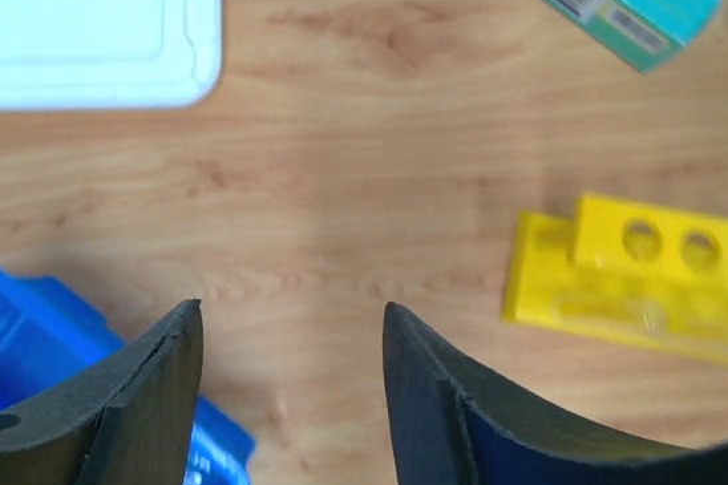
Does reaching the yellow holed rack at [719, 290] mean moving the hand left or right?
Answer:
Right.
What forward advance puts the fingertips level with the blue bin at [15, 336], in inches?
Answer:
Around 4.7 in.
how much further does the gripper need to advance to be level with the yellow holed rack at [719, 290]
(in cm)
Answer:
Around 9.3 cm.
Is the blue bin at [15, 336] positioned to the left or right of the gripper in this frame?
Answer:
Left.
